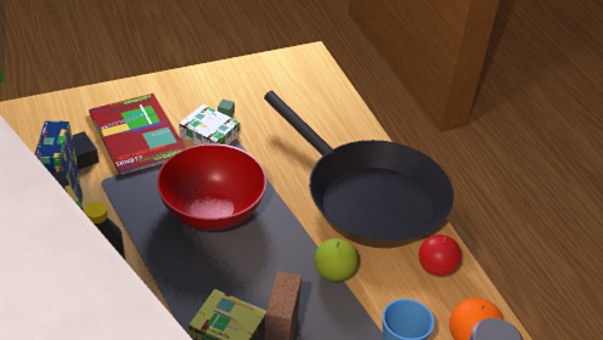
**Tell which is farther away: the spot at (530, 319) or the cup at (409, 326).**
the spot at (530, 319)

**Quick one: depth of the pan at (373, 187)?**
1.45 meters

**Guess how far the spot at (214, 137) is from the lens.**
1.48 meters

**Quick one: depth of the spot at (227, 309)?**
1.21 meters

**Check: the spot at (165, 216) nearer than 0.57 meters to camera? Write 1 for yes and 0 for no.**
0

